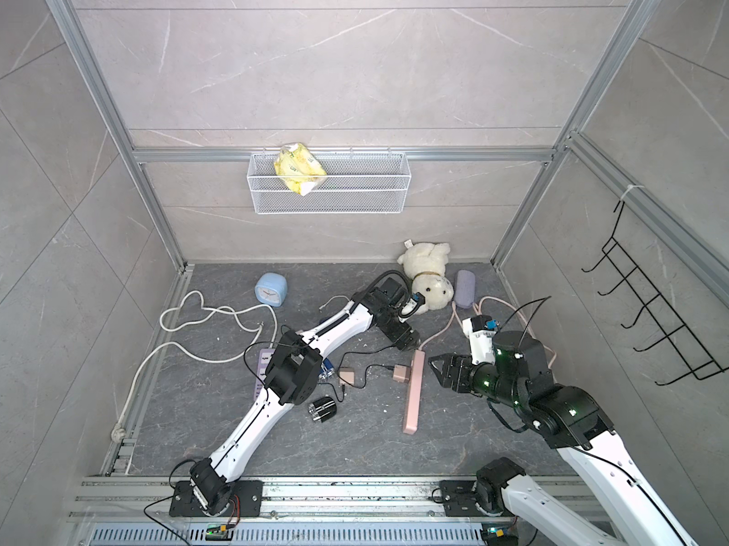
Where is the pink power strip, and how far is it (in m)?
(417, 388), 0.885 m
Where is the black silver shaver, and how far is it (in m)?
(324, 409), 0.855 m
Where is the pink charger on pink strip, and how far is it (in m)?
(399, 375), 0.926 m
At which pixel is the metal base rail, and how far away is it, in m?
(102, 513), 0.738 m
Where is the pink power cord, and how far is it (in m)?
(491, 297), 1.105 m
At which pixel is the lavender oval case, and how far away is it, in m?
(465, 278), 1.150 m
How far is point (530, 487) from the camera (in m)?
0.62
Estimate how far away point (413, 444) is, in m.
0.83
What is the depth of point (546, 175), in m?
0.97
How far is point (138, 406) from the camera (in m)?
0.92
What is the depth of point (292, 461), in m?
0.81
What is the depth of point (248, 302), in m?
1.12
